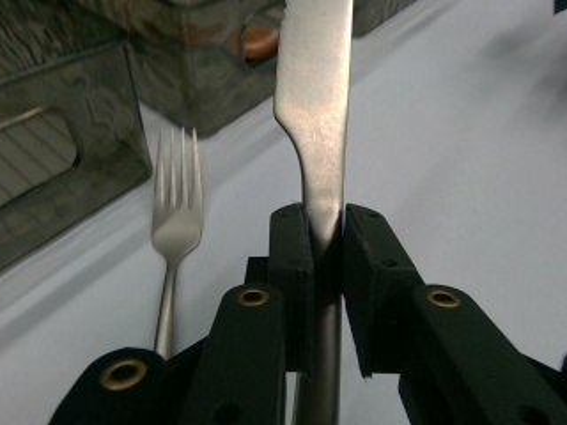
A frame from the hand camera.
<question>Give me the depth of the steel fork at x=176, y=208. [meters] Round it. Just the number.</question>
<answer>0.19</answer>
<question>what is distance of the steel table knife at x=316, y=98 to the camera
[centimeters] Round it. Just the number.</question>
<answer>10</answer>
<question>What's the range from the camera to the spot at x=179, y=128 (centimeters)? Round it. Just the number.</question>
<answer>23</answer>
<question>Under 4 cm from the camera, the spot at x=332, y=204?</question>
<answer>Nope</answer>
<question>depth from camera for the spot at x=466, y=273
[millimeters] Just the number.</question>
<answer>185</answer>
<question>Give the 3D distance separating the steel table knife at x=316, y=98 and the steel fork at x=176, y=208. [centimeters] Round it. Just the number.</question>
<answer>12</answer>
